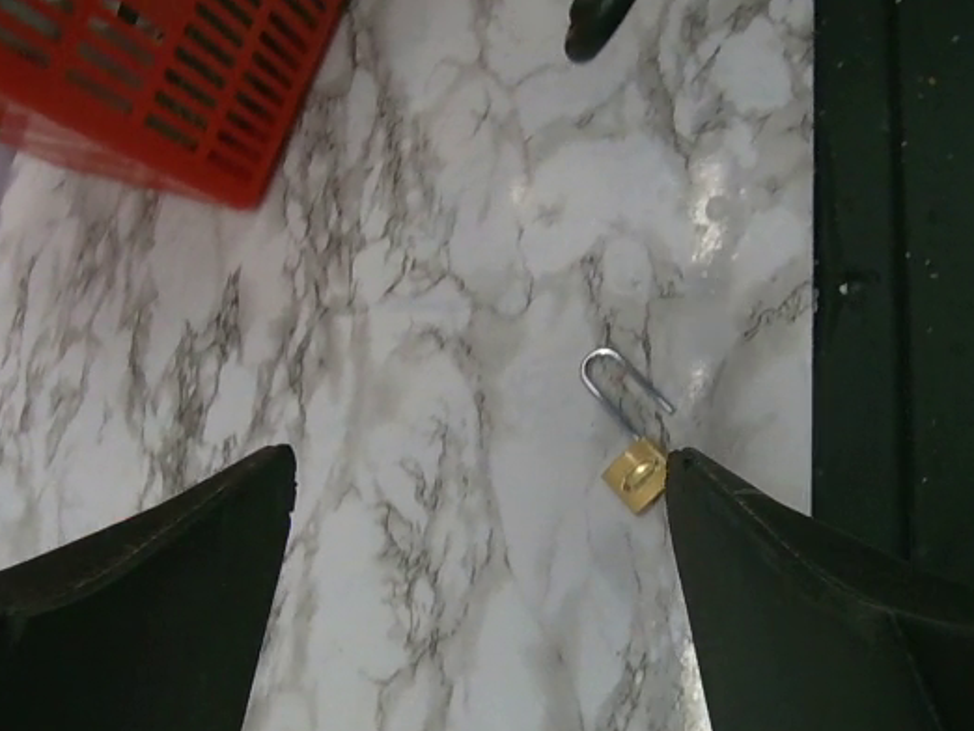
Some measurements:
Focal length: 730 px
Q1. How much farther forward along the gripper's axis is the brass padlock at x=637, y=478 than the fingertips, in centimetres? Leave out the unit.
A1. 10.4

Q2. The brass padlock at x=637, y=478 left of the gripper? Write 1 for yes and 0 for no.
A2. 0

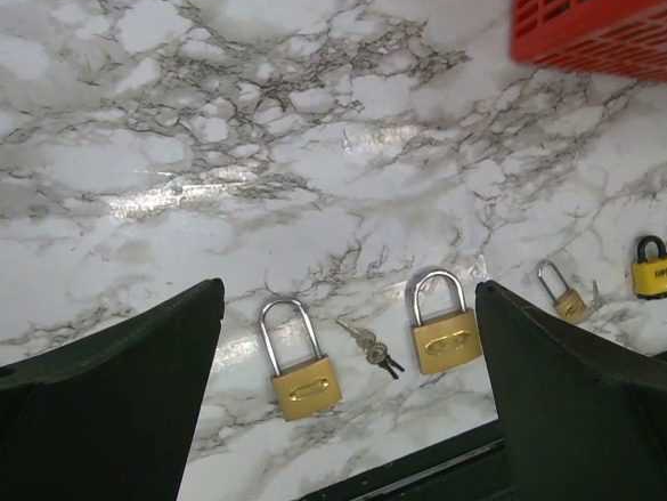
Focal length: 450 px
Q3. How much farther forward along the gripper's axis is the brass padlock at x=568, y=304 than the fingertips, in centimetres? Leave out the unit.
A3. 16.8

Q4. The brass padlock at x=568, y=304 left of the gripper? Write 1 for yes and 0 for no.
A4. 0

